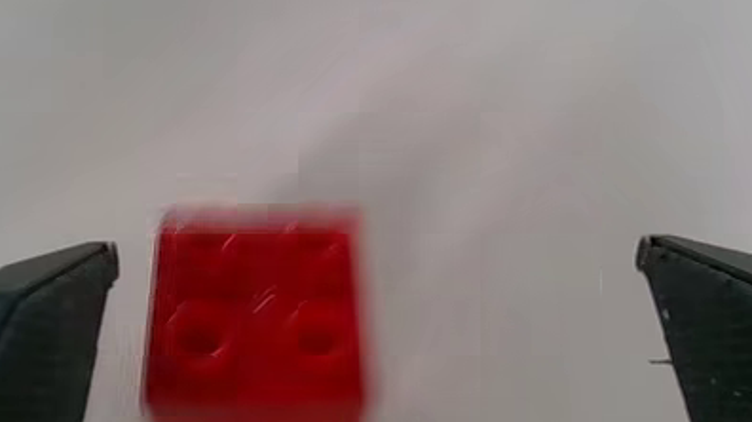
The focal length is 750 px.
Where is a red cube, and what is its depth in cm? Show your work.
Position in the image: (257, 343)
Edge pixels: (146, 350), (363, 347)
Span in the image = √((363 - 146)² + (350 - 347)²) = 217 px
Actual span ≈ 3.0 cm
Distance from the camera = focal length × actual span / span in the image = 750 × 3.0 / 217 = 10.4 cm
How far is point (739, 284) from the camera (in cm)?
8.0
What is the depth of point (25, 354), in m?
0.072
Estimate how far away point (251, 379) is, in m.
0.101
